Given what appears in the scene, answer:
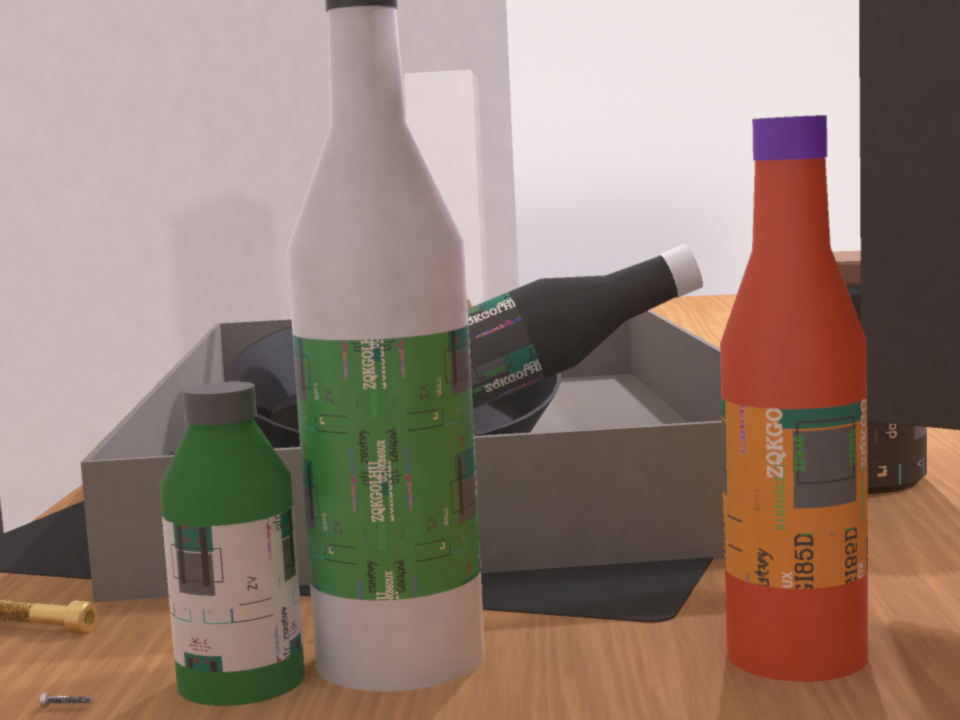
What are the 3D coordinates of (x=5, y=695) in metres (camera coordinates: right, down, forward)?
(-0.206, 0.146, 0.591)

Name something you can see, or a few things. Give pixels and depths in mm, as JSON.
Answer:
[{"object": "bottle", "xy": [383, 386], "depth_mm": 555}]

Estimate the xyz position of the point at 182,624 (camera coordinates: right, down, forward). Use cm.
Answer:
(-12.4, 11.1, 57.0)

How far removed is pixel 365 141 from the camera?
559 millimetres

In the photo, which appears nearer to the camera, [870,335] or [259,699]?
[259,699]

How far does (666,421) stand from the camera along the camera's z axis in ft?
3.58

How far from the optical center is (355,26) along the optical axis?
0.56m

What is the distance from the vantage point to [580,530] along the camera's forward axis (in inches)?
28.62

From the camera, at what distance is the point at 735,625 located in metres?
0.58

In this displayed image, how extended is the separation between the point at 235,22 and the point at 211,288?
83.9 centimetres

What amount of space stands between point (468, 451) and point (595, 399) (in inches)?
24.66

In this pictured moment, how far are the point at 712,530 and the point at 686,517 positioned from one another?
16 millimetres

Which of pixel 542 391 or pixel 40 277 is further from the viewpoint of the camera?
pixel 40 277

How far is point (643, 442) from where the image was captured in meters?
0.72

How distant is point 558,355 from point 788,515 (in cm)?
30.3

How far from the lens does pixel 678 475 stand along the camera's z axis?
2.384 ft

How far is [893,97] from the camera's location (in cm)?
66.7
